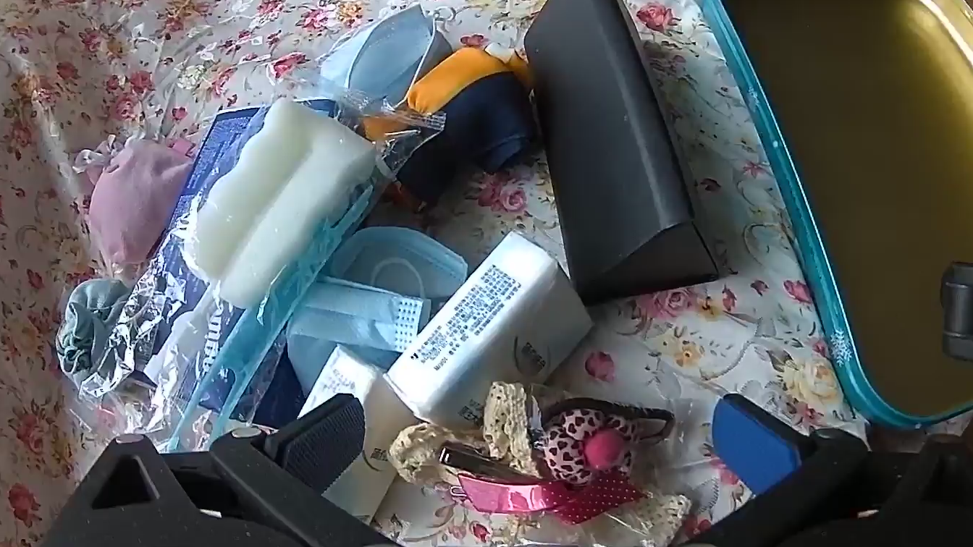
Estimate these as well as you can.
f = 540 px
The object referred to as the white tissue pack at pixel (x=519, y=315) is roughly 2.7 inches long.
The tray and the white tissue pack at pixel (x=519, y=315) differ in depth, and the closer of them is the white tissue pack.
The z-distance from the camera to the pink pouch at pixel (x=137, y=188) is 10.5 inches.
